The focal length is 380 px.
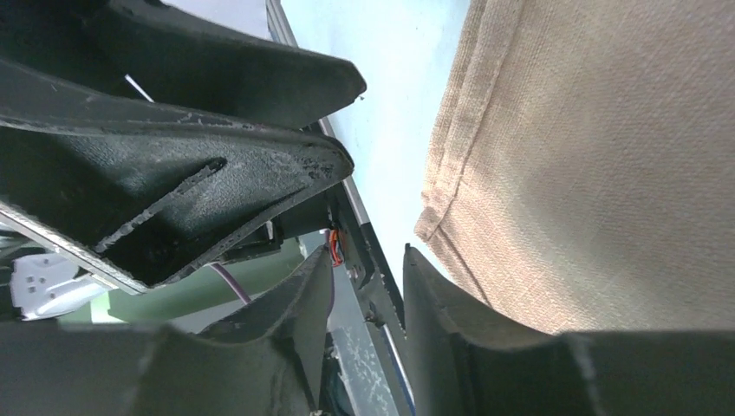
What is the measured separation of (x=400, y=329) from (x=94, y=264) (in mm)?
248

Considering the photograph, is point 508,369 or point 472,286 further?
point 472,286

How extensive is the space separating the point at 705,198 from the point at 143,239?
0.16 meters

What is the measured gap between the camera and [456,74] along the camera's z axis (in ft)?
0.45

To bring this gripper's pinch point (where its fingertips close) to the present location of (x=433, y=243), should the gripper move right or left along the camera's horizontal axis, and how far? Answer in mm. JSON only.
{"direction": "right", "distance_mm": 34}

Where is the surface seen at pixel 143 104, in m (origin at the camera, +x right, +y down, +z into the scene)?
(-0.061, -0.028, 0.099)

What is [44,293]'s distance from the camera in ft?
1.19

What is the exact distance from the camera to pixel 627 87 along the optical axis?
0.09 meters

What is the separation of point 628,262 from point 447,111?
0.08 meters

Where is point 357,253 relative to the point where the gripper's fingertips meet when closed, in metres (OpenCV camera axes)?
(-0.011, 0.025, 0.201)

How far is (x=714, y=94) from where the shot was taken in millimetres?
71

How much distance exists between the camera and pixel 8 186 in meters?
0.10

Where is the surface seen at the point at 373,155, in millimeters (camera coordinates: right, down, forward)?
(2, -38, 272)

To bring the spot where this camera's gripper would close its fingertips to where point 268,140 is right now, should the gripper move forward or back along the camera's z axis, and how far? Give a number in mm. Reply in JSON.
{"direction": "back", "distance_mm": 48}

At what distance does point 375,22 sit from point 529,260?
0.15m

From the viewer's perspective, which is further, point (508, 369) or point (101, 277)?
point (101, 277)

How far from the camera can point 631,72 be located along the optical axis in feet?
0.28

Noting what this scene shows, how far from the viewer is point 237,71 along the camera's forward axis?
0.453ft

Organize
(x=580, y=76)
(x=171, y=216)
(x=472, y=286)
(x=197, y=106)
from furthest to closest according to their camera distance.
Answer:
1. (x=472, y=286)
2. (x=197, y=106)
3. (x=171, y=216)
4. (x=580, y=76)

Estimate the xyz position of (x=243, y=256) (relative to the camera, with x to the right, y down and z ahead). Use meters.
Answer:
(-0.117, 0.044, 0.344)

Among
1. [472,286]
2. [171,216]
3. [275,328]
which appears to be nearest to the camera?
[275,328]

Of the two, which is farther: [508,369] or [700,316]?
[700,316]

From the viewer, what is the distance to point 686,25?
7.3cm

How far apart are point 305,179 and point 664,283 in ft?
0.32

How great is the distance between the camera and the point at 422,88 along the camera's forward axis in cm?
18.1

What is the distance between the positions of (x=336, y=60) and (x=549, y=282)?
10.8 cm

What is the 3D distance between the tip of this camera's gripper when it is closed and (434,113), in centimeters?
7.4
